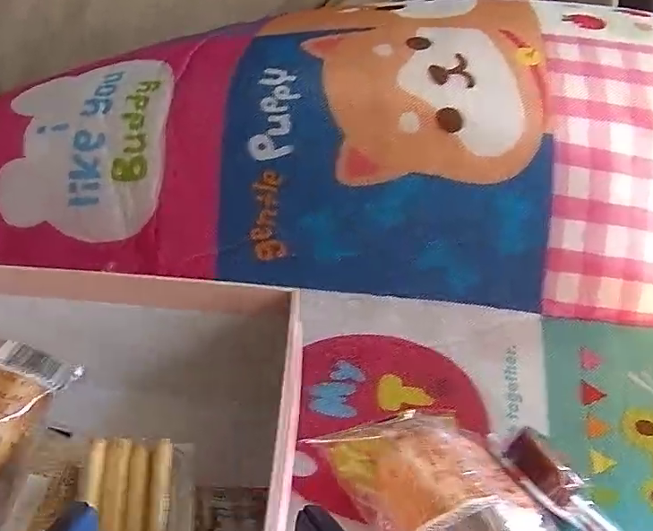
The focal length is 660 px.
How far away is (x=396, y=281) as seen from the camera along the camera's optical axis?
39.6 cm

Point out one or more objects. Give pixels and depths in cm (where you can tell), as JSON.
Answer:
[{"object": "biscuit-stick pack", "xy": [132, 526], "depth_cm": 20.0}, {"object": "pink box", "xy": [275, 401]}, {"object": "wrapped pastry", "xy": [427, 482], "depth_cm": 23.7}, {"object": "dark packet", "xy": [579, 509], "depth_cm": 26.1}]

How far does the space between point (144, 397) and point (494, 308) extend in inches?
8.21

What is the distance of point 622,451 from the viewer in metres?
0.319

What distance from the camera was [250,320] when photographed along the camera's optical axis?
30.3cm

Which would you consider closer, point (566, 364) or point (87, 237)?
point (566, 364)

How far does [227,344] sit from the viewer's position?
1.012ft

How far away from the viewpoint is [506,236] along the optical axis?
387 millimetres

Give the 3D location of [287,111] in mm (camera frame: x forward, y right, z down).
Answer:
(401, -22, -93)

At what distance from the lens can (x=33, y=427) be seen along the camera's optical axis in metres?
0.259

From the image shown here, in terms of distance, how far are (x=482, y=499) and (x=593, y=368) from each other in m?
0.166

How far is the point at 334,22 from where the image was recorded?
18.02 inches

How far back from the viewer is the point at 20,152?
1.377 ft

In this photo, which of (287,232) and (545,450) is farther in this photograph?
(287,232)

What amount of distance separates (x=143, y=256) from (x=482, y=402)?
0.223 metres

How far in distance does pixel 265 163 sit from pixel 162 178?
66 mm

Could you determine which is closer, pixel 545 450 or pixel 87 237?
pixel 545 450

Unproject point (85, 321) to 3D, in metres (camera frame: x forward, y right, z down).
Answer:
(0.301, -0.113, 0.025)
